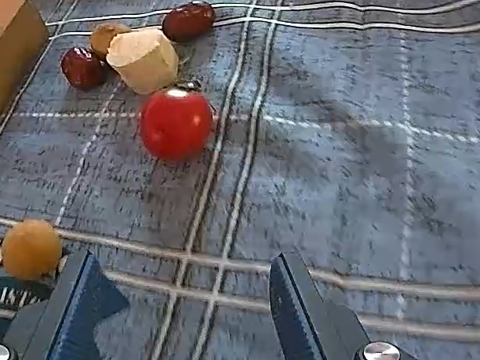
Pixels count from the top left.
Q1. Which vertical direction in the frame gets the red tomato at pixel x=175, y=125 over to the brown round fruit at pixel x=188, y=22? Return JSON.
A1. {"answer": "up"}

Q2. Given a 7 cm finger opening, is the red tomato at pixel x=175, y=125 narrow enough? Return JSON.
A2. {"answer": true}

